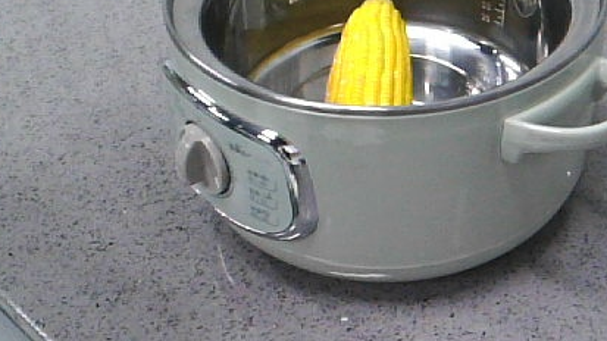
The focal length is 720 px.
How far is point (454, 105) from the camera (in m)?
0.314
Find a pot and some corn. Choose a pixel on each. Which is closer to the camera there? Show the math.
Pot: at (422, 190), depth ≈ 34.1 cm
Corn: at (369, 75), depth ≈ 41.4 cm
Depths: 34.1 < 41.4
Answer: pot
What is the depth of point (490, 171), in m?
0.345
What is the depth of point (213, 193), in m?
0.377
